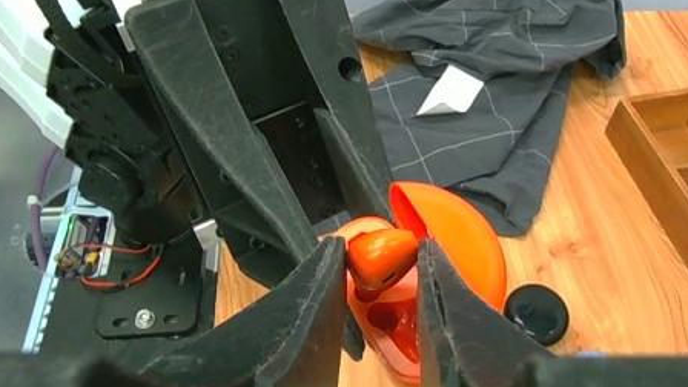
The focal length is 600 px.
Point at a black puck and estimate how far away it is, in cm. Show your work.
Pixel: (536, 306)
Edge pixels: (514, 290), (564, 333)
Size in the image = √((564 − 514)² + (333 − 290)²) = 66 px
Actual size ≈ 4.7 cm
Distance = focal length × actual size / size in the image = 600 × 4.7 / 66 = 42.7 cm
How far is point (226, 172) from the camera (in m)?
0.181
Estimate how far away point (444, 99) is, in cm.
55.5
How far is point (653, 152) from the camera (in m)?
0.517
